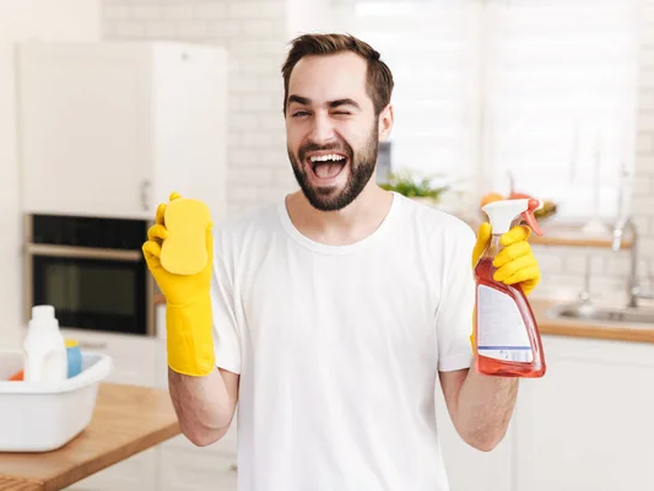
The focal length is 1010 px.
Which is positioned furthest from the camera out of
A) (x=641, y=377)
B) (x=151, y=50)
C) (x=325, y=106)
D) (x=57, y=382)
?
(x=151, y=50)

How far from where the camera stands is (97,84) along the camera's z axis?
404 centimetres

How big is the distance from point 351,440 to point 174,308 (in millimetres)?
380

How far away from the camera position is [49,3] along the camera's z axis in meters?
4.38

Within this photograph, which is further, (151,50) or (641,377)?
(151,50)

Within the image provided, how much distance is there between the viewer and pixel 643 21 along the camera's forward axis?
162 inches

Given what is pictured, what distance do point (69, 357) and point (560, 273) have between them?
261 cm

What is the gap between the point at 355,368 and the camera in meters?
1.75

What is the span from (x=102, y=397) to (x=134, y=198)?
162 cm

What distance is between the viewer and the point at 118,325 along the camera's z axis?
4.10m

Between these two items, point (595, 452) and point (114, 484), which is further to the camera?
point (114, 484)

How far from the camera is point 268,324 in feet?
5.83

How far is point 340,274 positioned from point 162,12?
122 inches

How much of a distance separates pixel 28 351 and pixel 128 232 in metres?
1.93

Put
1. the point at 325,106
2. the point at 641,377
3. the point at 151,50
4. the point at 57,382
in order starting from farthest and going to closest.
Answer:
the point at 151,50, the point at 641,377, the point at 57,382, the point at 325,106

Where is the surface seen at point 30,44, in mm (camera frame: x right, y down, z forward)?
(-1222, -826, 4138)

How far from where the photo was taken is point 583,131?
4397 millimetres

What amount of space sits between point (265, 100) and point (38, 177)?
1.02 meters

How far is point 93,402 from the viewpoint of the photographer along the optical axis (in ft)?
7.40

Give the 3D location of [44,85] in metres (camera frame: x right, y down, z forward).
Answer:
(-1.16, -0.66, 4.13)

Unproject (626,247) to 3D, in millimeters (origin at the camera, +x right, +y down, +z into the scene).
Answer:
(1229, 8, 4140)

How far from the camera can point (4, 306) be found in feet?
13.8
